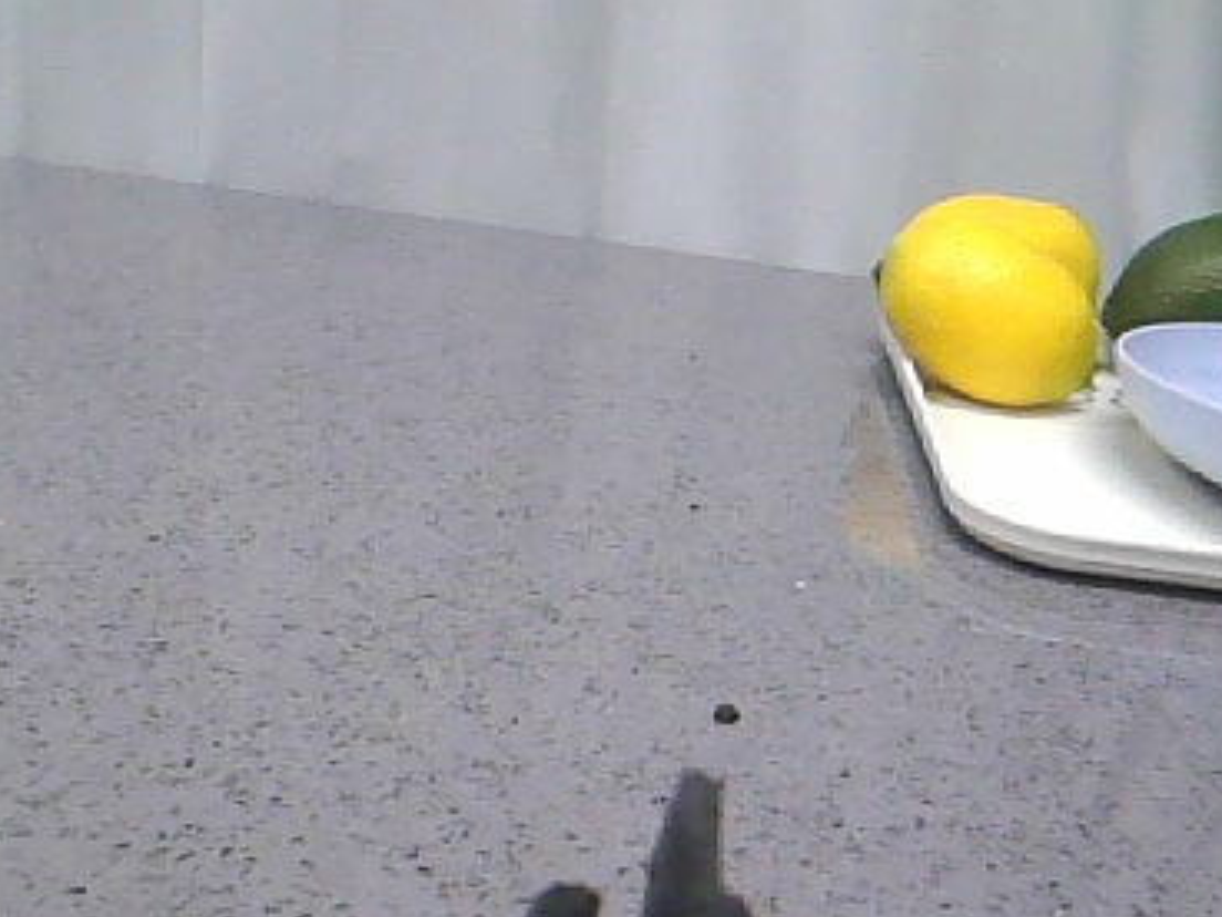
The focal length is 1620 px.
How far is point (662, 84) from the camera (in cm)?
73.4
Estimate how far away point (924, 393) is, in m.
0.575
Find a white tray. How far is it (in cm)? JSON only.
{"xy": [1064, 486], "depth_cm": 50.0}
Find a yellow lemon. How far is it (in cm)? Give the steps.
Location: (997, 320)
Opposite edges: (912, 224), (1067, 398)
Apparent span = sqrt((1067 - 912)^2 + (398 - 224)^2) = 233 px
Real span: about 8.1 cm
Distance from the camera = focal length * real span / apparent span = 1620 * 8.1 / 233 = 56.3 cm
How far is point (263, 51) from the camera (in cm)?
72.6
